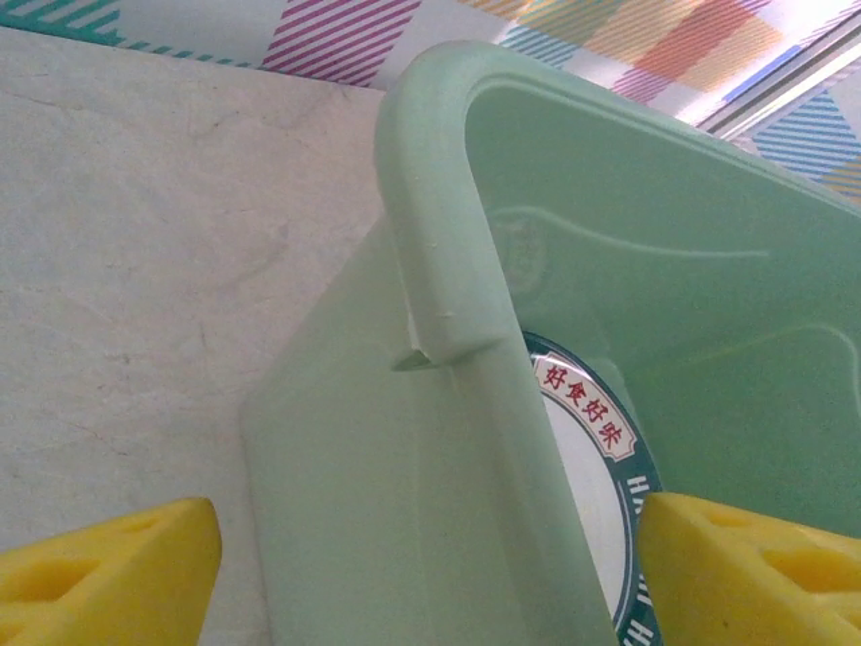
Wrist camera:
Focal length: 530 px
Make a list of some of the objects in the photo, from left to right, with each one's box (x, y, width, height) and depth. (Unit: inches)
1. colorful striped cloth: [0, 0, 861, 122]; 21.1 in
2. green plastic bin: [244, 43, 617, 603]; 4.5 in

